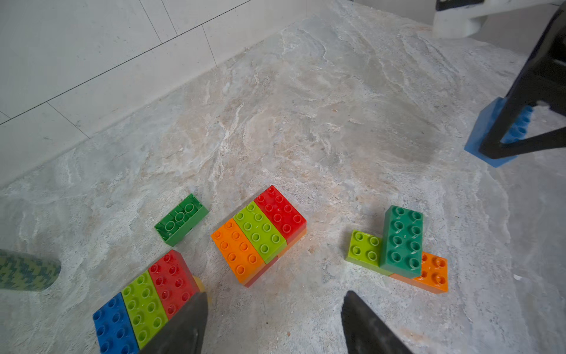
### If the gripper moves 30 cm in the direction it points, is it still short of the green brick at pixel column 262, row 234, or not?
no

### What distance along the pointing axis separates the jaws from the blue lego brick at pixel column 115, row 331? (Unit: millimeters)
The remaining forward travel before the fingers are even with the blue lego brick at pixel column 115, row 331 is 49 mm.

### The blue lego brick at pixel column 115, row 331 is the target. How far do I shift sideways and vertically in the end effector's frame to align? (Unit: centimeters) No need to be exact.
Aligning the claw with the blue lego brick at pixel column 115, row 331 in the gripper's own frame takes 16 cm to the left and 12 cm down.

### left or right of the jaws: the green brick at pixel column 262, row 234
With the gripper as reference, the green brick at pixel column 262, row 234 sits to the left.

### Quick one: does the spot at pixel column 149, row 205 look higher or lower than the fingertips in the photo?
The spot at pixel column 149, row 205 is higher in the photo.

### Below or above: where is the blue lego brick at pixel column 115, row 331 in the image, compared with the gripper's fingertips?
In the image, the blue lego brick at pixel column 115, row 331 is below the gripper's fingertips.

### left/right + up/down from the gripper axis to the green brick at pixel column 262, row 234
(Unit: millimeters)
To line the gripper up with the green brick at pixel column 262, row 234 in its own frame, it should move 14 mm to the left and 57 mm down.

